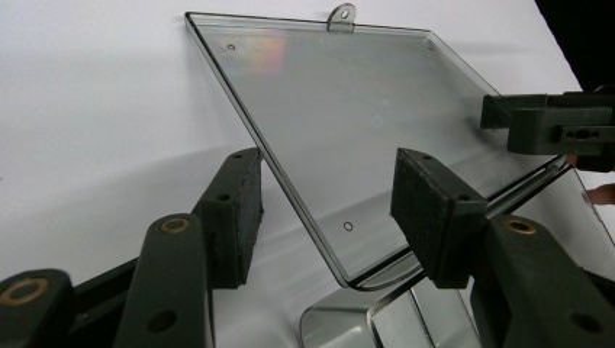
The estimated distance from the lid located at (348, 122) to the surface at (321, 261) is 7.3 cm.
Of the lid located at (348, 122) and the surface at (321, 261), the camera is closer to the surface at (321, 261).
Seen from the camera, of the surface at (409, 218) and the surface at (170, 161) the further one is the surface at (170, 161).
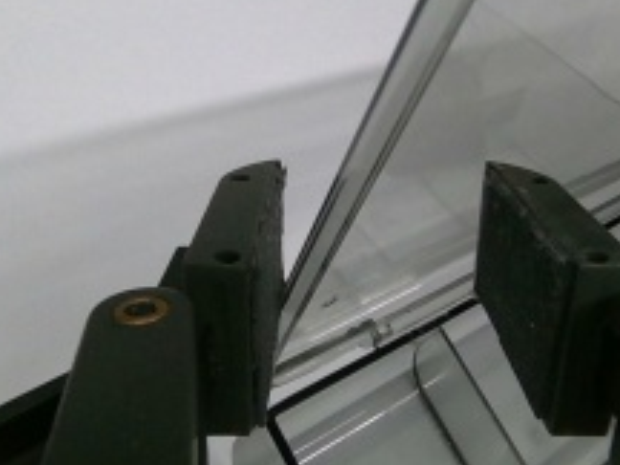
The estimated distance from the surface at (489, 431) to the surface at (274, 130) is 12.0 cm.
Of the surface at (262, 176) and the surface at (274, 130), the camera is closer to the surface at (262, 176).
Seen from the camera, of the surface at (53, 7) and the surface at (265, 291) the further one is the surface at (53, 7).
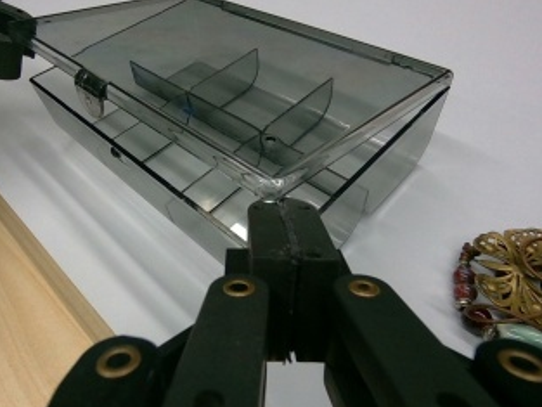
The estimated distance from the surface at (75, 125) to the surface at (359, 255) is 15.5 cm.
Of the surface at (75, 125) and the surface at (276, 239), the camera is closer to the surface at (276, 239).
Seen from the camera, of the surface at (206, 257) and the surface at (25, 108) the further one is the surface at (25, 108).
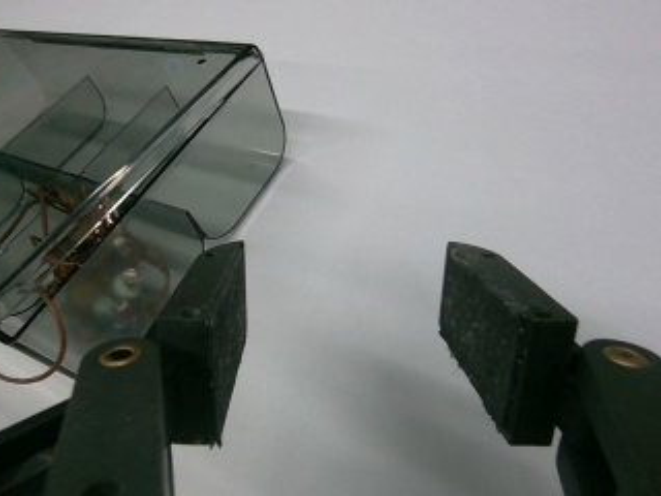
The estimated distance from the box located at (65, 187) to the surface at (350, 46) is 15.8 cm.
Of the surface at (651, 257) and the box located at (65, 187), the camera is closer to the surface at (651, 257).
Seen from the camera, of the surface at (259, 180) and the surface at (412, 282) the further one is the surface at (259, 180).
